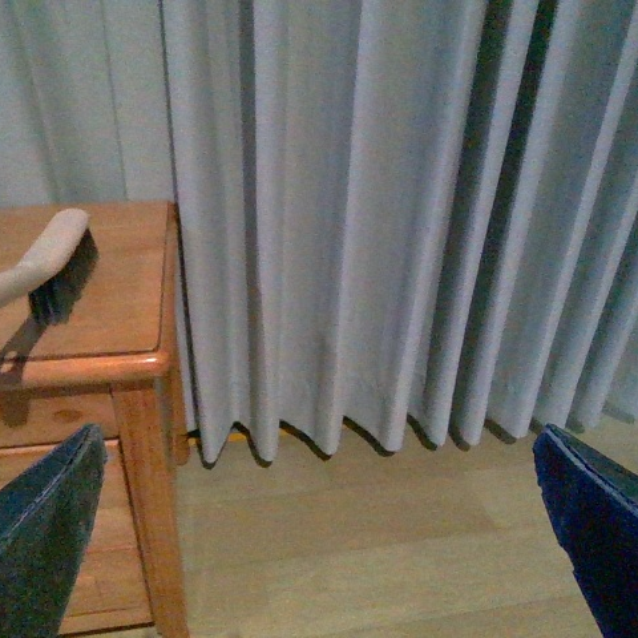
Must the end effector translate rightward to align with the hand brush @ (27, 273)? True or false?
False
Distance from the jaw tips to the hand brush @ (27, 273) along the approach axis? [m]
~0.309 m
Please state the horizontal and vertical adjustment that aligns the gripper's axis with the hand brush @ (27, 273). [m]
0.205 m left / 0.106 m down
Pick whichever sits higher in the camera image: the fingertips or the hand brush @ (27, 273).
The hand brush @ (27, 273)
